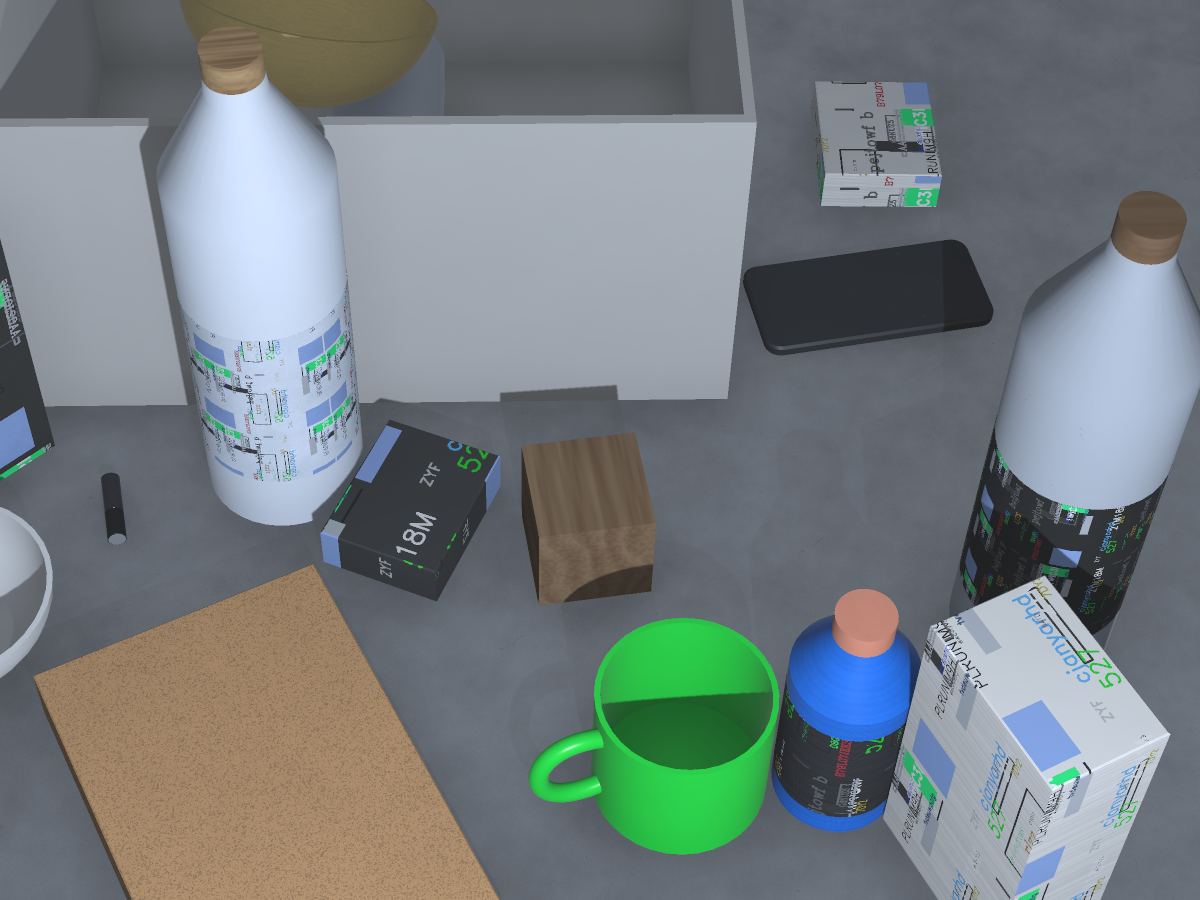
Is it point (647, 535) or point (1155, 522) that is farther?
point (1155, 522)

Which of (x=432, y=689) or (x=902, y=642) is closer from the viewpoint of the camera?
(x=902, y=642)

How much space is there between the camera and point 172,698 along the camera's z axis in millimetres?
1134

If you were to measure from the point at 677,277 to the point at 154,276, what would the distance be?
286mm

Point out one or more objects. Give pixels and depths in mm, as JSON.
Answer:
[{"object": "mug", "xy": [674, 722], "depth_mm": 1171}]

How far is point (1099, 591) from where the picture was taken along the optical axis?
3.718 feet

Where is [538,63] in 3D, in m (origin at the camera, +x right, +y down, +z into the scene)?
(-0.041, -0.258, 1.492)

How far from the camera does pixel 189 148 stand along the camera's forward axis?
106.2 centimetres

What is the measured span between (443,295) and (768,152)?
307 mm

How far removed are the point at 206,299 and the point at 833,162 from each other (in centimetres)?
46.1

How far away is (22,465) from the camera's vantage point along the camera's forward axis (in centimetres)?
127.0

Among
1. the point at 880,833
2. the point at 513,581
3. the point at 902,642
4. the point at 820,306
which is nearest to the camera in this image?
the point at 902,642

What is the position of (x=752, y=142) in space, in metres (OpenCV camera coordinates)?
(0.079, -0.159, 1.156)

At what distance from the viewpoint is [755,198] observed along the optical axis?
55.96 inches

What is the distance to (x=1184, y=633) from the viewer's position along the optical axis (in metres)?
1.219

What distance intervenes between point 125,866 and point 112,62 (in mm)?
620

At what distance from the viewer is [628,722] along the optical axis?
1.170 meters

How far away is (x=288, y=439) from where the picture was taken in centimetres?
119.2
